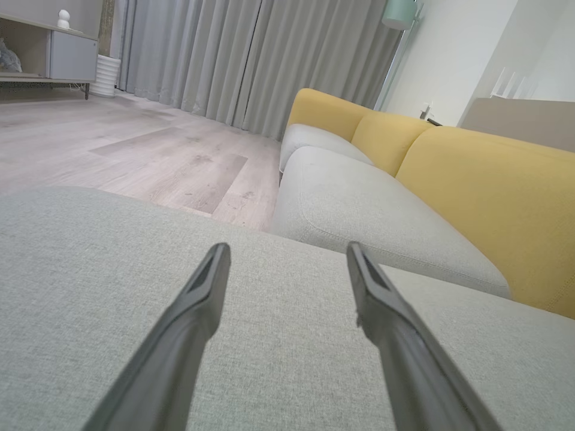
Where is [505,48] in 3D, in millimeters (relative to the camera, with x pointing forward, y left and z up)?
(1601, -1203, 925)

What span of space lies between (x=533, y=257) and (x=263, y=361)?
807 mm

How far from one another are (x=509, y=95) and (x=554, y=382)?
1.846m

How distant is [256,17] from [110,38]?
1468mm

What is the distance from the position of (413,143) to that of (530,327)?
1344mm

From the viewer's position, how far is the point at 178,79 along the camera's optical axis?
335.6 cm

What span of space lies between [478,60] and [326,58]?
1.931m

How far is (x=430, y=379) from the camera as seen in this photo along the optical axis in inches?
2.33

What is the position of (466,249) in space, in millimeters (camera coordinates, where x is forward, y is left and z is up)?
(729, -451, -85)

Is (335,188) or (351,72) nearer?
(335,188)

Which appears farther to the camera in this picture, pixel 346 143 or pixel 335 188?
pixel 346 143

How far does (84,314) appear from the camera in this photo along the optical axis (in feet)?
0.666

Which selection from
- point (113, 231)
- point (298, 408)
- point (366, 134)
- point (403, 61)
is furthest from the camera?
point (403, 61)

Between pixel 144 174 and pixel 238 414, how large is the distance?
4.744 feet

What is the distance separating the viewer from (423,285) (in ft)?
1.369

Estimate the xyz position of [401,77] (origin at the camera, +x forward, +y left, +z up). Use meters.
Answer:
(2.901, -1.115, 1.352)

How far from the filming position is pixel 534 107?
124.9 centimetres

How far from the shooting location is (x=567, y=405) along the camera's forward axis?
258 mm

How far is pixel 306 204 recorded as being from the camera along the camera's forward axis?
71.5 centimetres

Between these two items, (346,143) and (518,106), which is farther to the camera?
(346,143)

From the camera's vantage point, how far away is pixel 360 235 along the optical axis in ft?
2.060

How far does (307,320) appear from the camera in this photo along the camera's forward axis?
0.263m

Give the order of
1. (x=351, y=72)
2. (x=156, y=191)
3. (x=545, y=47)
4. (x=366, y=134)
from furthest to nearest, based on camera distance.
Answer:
(x=351, y=72) → (x=366, y=134) → (x=545, y=47) → (x=156, y=191)
